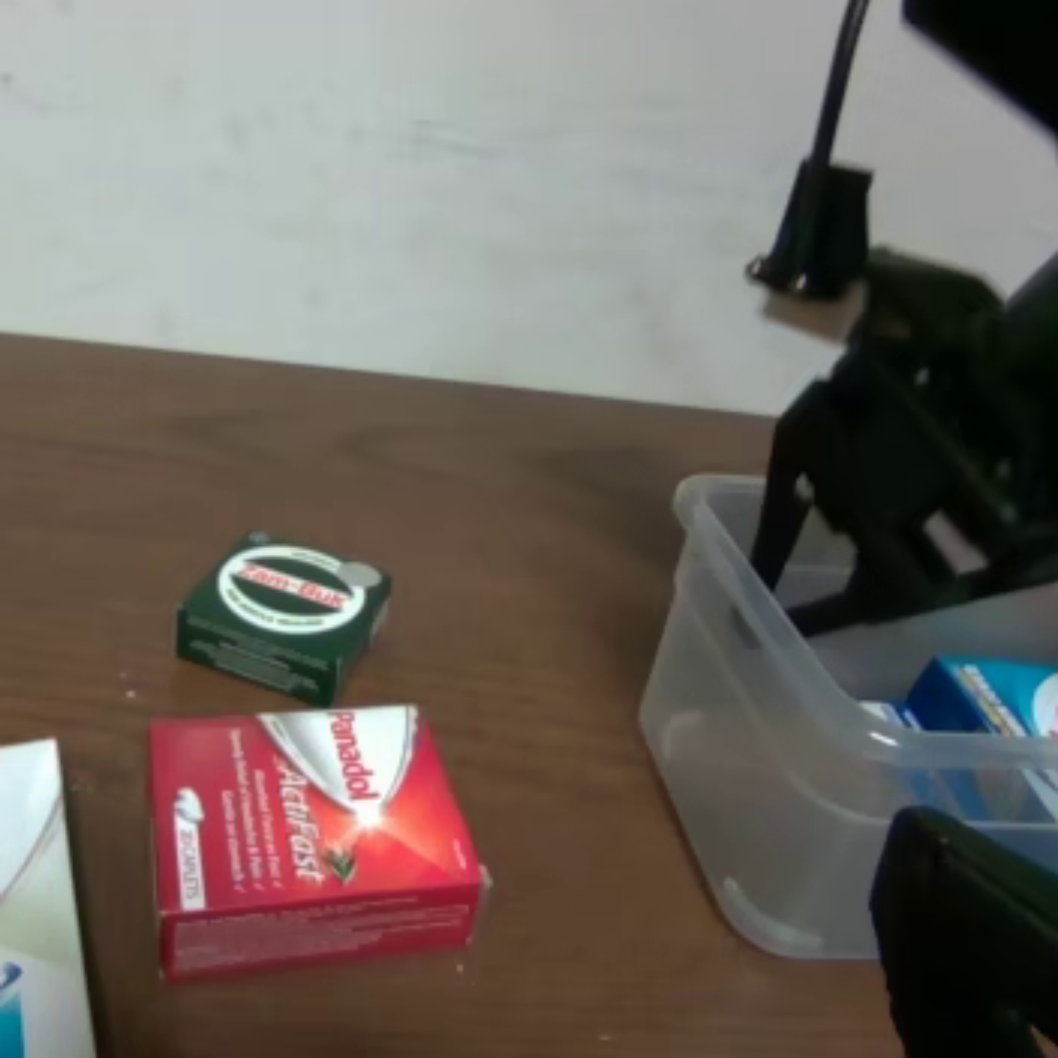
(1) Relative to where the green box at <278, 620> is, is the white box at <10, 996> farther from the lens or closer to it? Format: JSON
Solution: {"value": "closer"}
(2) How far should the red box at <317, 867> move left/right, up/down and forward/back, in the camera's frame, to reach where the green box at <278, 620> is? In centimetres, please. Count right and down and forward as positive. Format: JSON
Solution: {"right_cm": -2.1, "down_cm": -5.6, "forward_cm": 9.5}
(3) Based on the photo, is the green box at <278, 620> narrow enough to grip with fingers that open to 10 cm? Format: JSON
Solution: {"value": true}
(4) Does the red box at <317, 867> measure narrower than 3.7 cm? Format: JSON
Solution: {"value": false}
